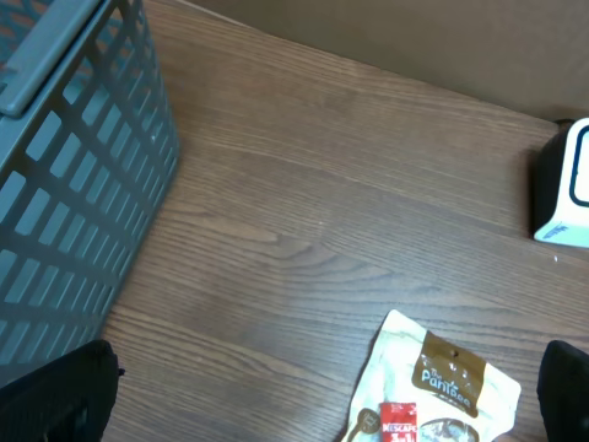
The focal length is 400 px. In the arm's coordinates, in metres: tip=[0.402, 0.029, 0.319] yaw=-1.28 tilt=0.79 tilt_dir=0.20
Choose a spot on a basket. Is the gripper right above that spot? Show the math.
Basket: pixel (53, 134)
Going straight down, the gripper lands at: (288, 359)
Gap right in the picture ≈ -0.136 m
Gap up in the picture ≈ 0.113 m
Picture right, in the arm's axes = (cos(yaw), sin(yaw)) = (cos(-1.28), sin(-1.28)) = (0.287, -0.958)
Picture up, in the arm's axes = (-sin(yaw), cos(yaw)) = (0.958, 0.287)
Move = gap right × picture right + gap up × picture up = -0.136 × (0.287, -0.958) + 0.113 × (0.958, 0.287) = (0.069, 0.163) m
Goal = tip + move = (0.402, 0.029) + (0.069, 0.163) = (0.471, 0.192) m
Distance to move = √(0.069² + 0.163²) = 0.177 m
Lined up (within 0.02 m)? 0.177 ≥ 0.02, so no
